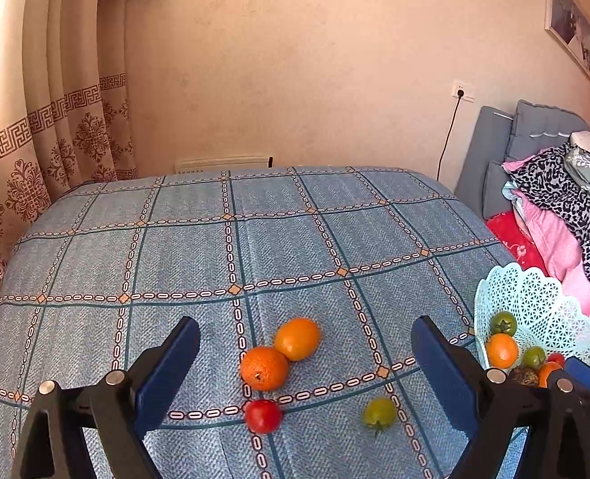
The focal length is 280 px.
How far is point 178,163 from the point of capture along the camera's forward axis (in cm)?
105.7

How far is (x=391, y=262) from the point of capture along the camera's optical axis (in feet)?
1.108

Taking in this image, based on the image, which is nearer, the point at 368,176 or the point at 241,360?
the point at 241,360

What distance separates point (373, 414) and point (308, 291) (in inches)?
5.97

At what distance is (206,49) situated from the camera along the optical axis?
79.6cm

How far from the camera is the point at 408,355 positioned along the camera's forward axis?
241 mm

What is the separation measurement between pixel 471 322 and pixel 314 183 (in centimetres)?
34.2

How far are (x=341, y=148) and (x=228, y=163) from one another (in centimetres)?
49.6

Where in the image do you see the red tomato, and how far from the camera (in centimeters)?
(263, 416), 17.4 centimeters

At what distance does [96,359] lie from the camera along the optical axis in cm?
19.5

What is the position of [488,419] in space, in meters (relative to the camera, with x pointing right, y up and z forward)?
(0.049, -0.046, 0.046)

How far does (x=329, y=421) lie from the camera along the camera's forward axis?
0.192m

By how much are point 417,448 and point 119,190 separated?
56.1 cm

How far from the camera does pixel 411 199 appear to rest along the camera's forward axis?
46.3cm

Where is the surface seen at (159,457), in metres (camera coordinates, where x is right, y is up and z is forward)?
(-0.107, -0.167, 0.145)

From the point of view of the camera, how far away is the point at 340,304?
286 mm

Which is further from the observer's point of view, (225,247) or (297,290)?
(225,247)

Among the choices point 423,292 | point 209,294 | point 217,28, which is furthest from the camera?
point 217,28
